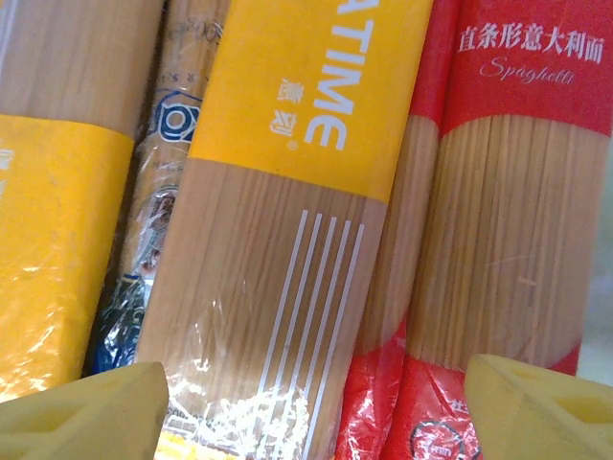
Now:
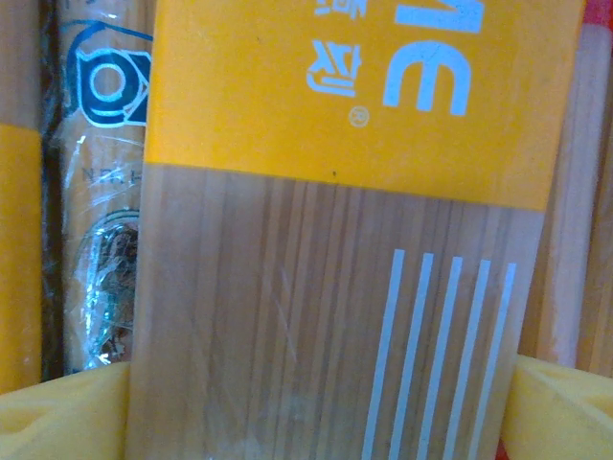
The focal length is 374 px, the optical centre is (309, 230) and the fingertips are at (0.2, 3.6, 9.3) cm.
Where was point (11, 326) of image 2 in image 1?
[94, 245]
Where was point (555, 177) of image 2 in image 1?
[396, 187]
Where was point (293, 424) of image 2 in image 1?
[242, 295]
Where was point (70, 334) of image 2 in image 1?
[126, 254]
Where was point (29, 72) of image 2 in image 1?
[135, 111]
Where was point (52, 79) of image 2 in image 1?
[146, 115]
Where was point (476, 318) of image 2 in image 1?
[345, 250]
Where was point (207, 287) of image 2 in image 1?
[209, 219]
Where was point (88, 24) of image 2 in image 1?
[171, 91]
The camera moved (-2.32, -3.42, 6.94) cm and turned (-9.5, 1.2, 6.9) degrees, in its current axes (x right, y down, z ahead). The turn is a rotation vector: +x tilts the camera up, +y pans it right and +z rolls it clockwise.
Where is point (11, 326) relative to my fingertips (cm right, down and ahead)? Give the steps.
Same point in image 1: (94, 245)
Lens distortion: small
Without the rotation = (94, 245) rotated by (9.5, -1.2, -6.9) degrees = (83, 209)
Parallax in y = 209 - 326 = -117 px
Pixels from centre = 209 - 230 = -21 px
Depth = (focal length · move down - pixels from centre · move ahead) / parallax = (374 · (-3.42) - (-21) · 6.94) / (-117) = (-1279.08 - (-145.74)) / (-117) = -1133.34 / (-117) = 9.7 cm
Right of the camera = (x - centre x) · depth / focal length = (11 - 309) · 9.7 / 374 = -7.7 cm
Down from the camera = (y - centre y) · depth / focal length = (326 - 230) · 9.7 / 374 = 2.5 cm
Offset = (right, down, depth) - fingertips = (-7.7, 2.5, 9.7) - (0.2, 3.6, 9.3) = (-7.9, -1.1, 0.4) cm
Between the fingers? no
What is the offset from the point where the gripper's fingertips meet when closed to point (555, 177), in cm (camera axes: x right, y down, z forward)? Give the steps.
Same point in image 1: (396, 187)
Lens distortion: small
Without the rotation = (396, 187) rotated by (9.5, -1.2, -6.9) degrees = (381, 113)
Parallax in x = 381 - 555 = -174 px
Pixels from centre = 381 - 309 = 72 px
Depth = (focal length · move right - pixels from centre · move ahead) / parallax = (374 · (-2.32) - 72 · 6.94) / (-174) = (-867.68 - 499.68) / (-174) = -1367.36 / (-174) = 7.9 cm
Right of the camera = (x - centre x) · depth / focal length = (555 - 309) · 7.9 / 374 = 5.2 cm
Down from the camera = (y - centre y) · depth / focal length = (177 - 230) · 7.9 / 374 = -1.1 cm
Offset = (right, down, depth) - fingertips = (5.2, -1.1, 7.9) - (0.2, 3.6, 9.3) = (5.0, -4.7, -1.4) cm
Between the fingers? no
